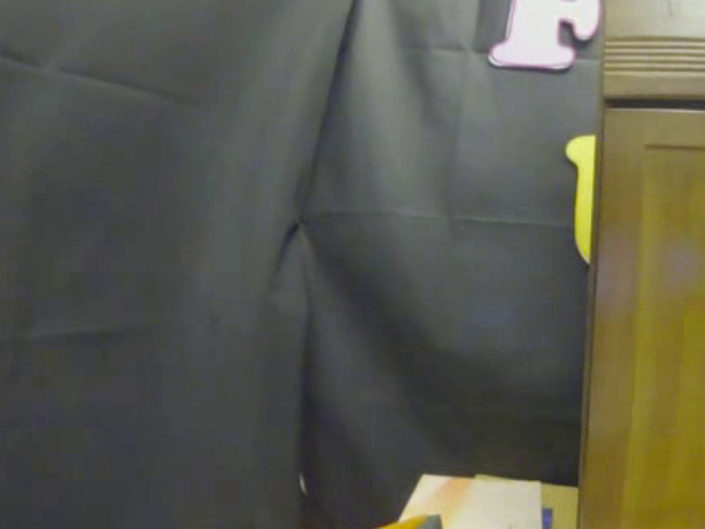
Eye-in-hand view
From this vantage point, how far off is the point at (647, 230)? -> 342mm, roughly.
From the point at (204, 13), how far is the point at (391, 285)? -> Around 702mm.
Quick check: how far is the point at (647, 230) from the point at (367, 217)? -> It comes to 749mm.
